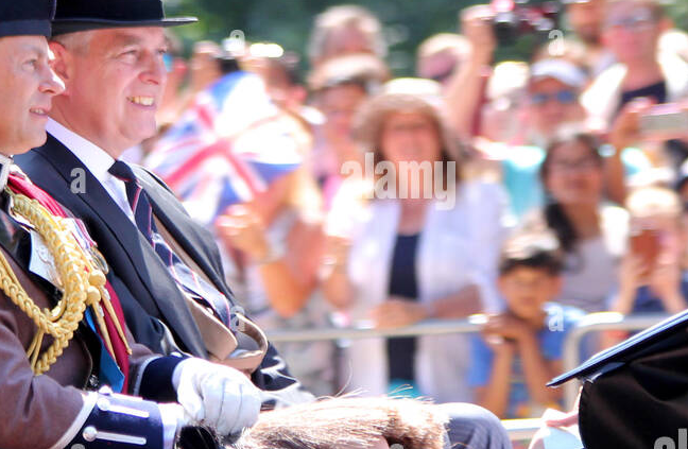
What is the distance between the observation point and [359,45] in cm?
1187

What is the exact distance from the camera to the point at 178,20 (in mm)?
7059

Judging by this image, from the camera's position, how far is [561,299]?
10045 mm

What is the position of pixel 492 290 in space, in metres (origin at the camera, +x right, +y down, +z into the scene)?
(0.45, 0.20, 10.10)

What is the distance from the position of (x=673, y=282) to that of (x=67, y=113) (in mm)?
3744

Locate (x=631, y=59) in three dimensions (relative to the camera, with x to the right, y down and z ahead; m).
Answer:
(0.99, -0.57, 11.39)

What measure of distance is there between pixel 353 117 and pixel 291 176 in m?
0.54

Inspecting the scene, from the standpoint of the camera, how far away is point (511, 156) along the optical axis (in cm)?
1076

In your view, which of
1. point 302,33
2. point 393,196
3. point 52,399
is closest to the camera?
point 52,399

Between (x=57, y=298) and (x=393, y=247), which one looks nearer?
(x=57, y=298)

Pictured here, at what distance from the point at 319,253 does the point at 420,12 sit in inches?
512

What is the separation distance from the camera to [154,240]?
7031 mm

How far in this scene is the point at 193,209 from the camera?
10556mm

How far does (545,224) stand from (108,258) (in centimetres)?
388

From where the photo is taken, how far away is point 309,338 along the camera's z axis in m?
10.1

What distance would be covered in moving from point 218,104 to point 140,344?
5.03 metres

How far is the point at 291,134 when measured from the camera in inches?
434

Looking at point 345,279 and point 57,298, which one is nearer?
point 57,298

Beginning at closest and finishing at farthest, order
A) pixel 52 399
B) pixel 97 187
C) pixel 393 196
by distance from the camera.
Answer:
1. pixel 52 399
2. pixel 97 187
3. pixel 393 196

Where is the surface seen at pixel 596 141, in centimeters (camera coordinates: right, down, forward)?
(80, -26, 1050)

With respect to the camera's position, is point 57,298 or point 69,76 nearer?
point 57,298

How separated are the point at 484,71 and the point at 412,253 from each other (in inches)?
56.3

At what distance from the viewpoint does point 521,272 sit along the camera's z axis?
32.8 ft
